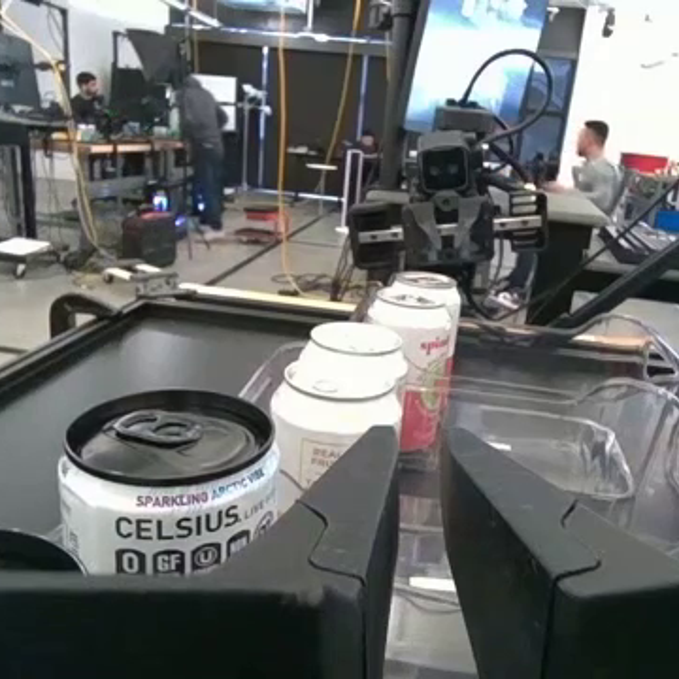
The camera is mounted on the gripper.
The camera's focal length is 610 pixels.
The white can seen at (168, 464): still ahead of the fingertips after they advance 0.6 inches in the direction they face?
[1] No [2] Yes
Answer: [2]
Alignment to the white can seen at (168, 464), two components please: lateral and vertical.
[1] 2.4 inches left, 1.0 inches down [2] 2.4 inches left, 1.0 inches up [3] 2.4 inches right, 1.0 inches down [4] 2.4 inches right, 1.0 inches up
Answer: [1]
